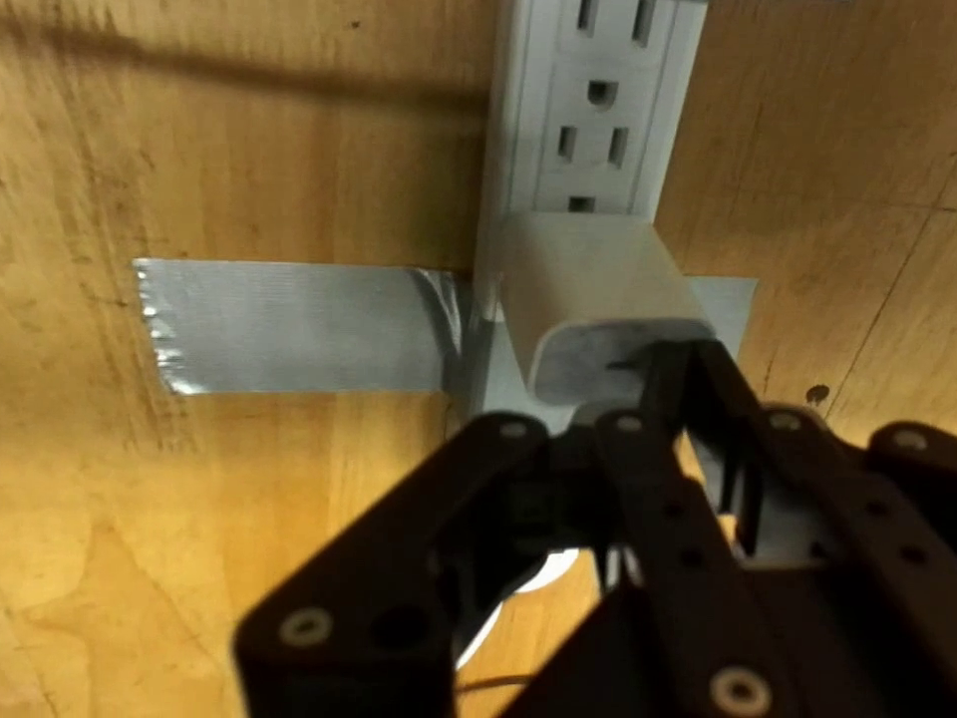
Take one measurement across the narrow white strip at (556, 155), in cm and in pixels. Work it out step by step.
True span ≈ 4.7 cm
Edges: (485, 148), (667, 167)
Span in the image = √((667 - 485)² + (167 - 148)²) = 183 px
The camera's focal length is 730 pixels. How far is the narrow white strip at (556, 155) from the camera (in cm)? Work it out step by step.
Depth = focal length × true span / span in the image = 730 × 4.7 / 183 = 18.7 cm
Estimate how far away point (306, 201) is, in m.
0.206
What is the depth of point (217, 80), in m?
0.183
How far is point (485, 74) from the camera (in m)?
0.193
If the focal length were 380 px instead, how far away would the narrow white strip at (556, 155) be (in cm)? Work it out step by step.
Depth = focal length × true span / span in the image = 380 × 4.7 / 183 = 9.8 cm
